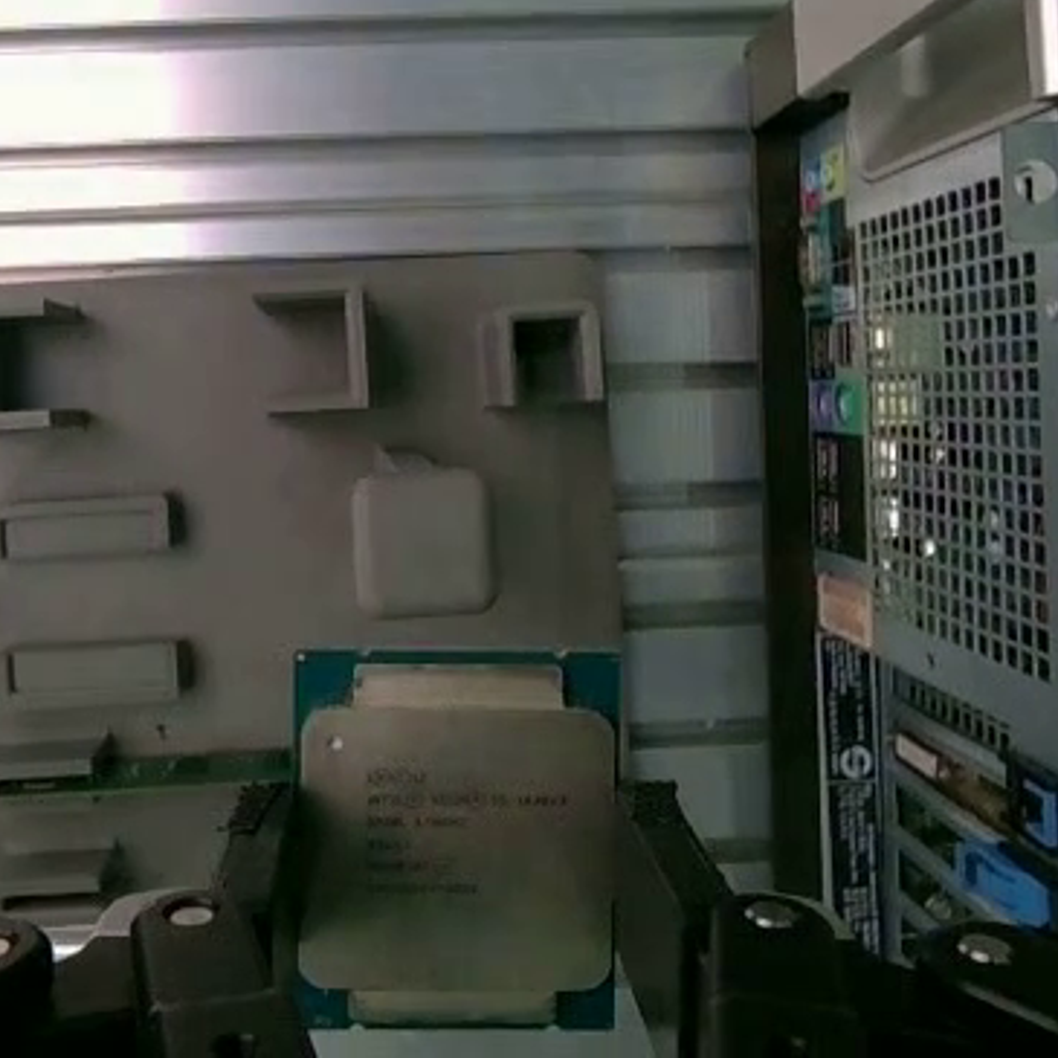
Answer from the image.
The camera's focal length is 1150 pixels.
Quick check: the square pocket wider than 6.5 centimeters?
no
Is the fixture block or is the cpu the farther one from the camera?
the fixture block
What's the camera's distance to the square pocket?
37 centimeters
